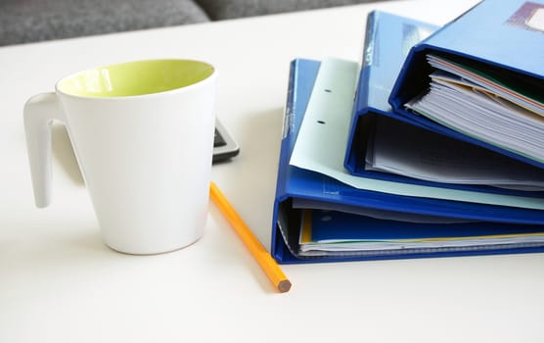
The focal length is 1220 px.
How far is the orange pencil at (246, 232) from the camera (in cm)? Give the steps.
Opposite edges: (210, 183), (287, 292)
True size across the view ≈ 8.3 cm
Size in pixels = √((287 − 210)² + (292 − 183)²) = 133 px
Depth = focal length × true size ÷ size in pixels = 1220 × 8.3 ÷ 133 = 76.1 cm
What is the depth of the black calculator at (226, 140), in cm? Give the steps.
Opposite edges: (217, 118), (213, 163)
True size across the view ≈ 3.3 cm
Size in pixels = √((217 − 213)² + (163 − 118)²) = 45 px
Depth = focal length × true size ÷ size in pixels = 1220 × 3.3 ÷ 45 = 89.5 cm
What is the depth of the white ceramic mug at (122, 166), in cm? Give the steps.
Opposite edges: (135, 60), (135, 254)
True size across the view ≈ 11.5 cm
Size in pixels = 254 − 60 = 194 px
Depth = focal length × true size ÷ size in pixels = 1220 × 11.5 ÷ 194 = 72.3 cm
